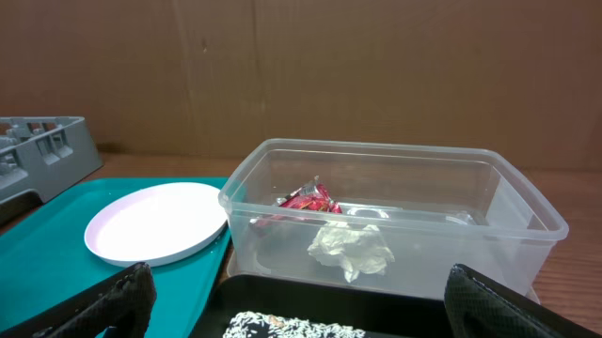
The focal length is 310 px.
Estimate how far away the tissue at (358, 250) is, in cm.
31.4
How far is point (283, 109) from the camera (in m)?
0.599
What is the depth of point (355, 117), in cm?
58.6
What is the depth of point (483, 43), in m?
0.497
